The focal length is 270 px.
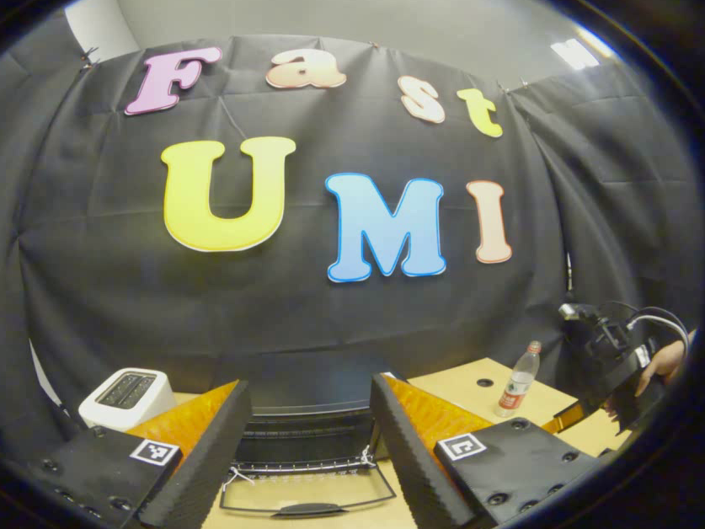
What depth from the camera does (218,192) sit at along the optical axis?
0.58 m

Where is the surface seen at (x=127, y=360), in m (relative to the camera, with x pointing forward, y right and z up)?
(0.501, -0.601, -0.311)

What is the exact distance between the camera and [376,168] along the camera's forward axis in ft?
2.35

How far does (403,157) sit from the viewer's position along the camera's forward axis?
73.8cm

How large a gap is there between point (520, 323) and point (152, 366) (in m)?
1.29

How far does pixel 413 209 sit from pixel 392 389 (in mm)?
684

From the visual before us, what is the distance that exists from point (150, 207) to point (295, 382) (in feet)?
1.87

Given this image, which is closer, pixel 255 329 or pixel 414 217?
pixel 255 329

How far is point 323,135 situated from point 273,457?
87.6cm

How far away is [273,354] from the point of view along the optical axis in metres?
0.54

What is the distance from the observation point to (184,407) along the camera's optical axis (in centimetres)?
9.2

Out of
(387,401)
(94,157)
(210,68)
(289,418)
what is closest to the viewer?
(387,401)

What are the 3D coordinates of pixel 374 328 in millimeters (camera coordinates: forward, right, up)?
(719, 64, -199)

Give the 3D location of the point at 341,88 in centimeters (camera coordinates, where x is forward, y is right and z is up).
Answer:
(67.3, -0.2, 61.9)

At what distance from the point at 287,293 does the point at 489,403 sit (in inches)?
25.65

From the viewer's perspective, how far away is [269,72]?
1.995ft

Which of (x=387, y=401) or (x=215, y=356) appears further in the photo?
(x=215, y=356)

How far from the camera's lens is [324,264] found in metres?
0.67

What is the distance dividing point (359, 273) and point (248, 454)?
0.55 m

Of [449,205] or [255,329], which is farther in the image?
[449,205]

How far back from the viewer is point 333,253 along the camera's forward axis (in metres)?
0.68

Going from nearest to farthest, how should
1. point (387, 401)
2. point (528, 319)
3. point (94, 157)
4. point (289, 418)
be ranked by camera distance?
1. point (387, 401)
2. point (289, 418)
3. point (94, 157)
4. point (528, 319)

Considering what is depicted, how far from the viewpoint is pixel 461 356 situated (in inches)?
32.60
